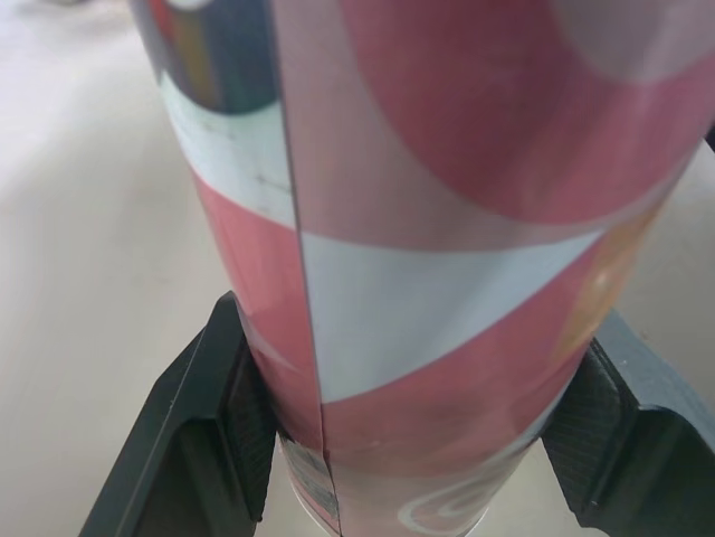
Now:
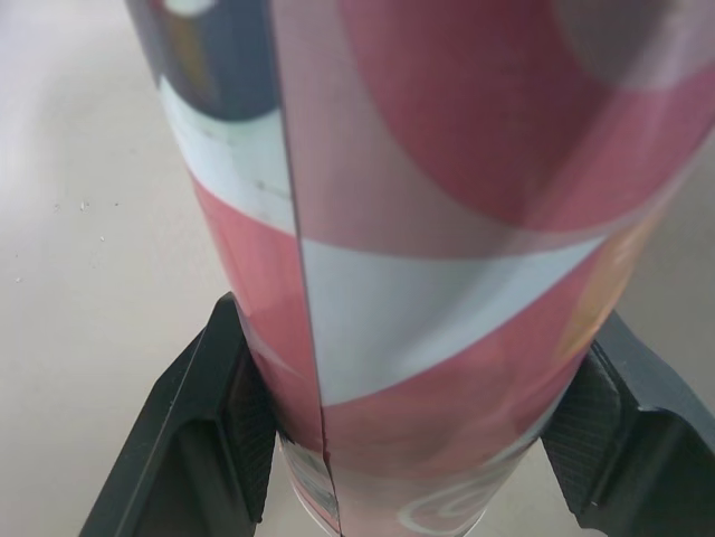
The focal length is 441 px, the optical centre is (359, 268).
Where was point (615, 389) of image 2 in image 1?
on the gripper
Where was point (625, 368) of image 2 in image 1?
on the gripper
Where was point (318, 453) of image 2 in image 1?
on the gripper
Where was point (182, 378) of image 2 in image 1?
on the gripper
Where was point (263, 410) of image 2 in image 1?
on the gripper
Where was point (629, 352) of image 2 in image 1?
on the gripper
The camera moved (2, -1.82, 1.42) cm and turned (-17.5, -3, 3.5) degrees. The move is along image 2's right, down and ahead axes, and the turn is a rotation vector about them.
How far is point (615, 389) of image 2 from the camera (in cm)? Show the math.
Match in image 1: it moves with the camera, so can't triangulate
Depth by eye ≈ 5.9 cm
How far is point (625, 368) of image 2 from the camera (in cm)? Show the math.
Match in image 1: it moves with the camera, so can't triangulate
Depth by eye ≈ 6.0 cm
